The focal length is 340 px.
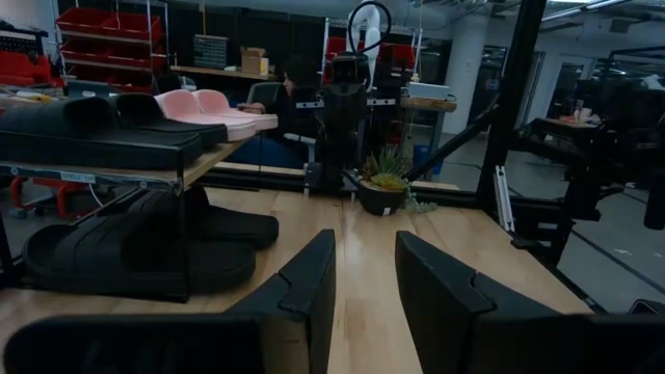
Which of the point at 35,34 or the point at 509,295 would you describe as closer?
the point at 509,295

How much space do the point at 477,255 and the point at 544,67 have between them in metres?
5.425

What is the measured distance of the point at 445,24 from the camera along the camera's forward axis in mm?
4782

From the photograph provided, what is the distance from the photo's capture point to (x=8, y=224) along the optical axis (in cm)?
224.2

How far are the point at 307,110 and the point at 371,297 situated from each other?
13.36 inches

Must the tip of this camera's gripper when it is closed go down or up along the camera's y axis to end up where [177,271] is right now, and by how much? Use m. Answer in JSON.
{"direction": "down", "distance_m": 0.076}

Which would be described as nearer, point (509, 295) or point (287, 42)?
point (509, 295)

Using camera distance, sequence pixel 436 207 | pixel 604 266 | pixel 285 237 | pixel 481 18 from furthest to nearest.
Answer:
1. pixel 481 18
2. pixel 604 266
3. pixel 436 207
4. pixel 285 237

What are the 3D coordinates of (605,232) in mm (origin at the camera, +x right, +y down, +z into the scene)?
(2687, 418, 3303)

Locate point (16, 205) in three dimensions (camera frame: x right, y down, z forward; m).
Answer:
(-2.291, 0.108, 2.391)

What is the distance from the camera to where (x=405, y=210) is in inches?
29.26

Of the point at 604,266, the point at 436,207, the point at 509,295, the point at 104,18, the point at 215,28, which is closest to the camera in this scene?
the point at 509,295

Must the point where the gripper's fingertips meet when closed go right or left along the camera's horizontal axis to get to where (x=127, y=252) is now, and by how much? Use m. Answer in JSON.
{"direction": "left", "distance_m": 0.245}

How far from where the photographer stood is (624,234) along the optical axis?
332.6cm

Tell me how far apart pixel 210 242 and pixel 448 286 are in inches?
17.34

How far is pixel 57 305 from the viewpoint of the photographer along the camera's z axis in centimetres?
35.9

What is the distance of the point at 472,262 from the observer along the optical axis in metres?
0.554

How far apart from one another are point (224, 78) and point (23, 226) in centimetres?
254.8

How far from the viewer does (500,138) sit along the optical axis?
0.762m

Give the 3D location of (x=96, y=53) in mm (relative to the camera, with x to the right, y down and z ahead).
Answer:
(-2581, -1478, 3593)

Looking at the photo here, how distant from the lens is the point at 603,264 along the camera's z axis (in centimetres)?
257.7

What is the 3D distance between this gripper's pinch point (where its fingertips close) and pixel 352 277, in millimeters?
373

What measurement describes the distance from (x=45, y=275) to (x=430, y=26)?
17.482ft

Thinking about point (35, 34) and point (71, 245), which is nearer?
point (71, 245)

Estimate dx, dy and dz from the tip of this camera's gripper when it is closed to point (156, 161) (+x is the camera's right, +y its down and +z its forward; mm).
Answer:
(-190, -48, 228)

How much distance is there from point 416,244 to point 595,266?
3.194 m

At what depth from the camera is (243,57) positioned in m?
4.092
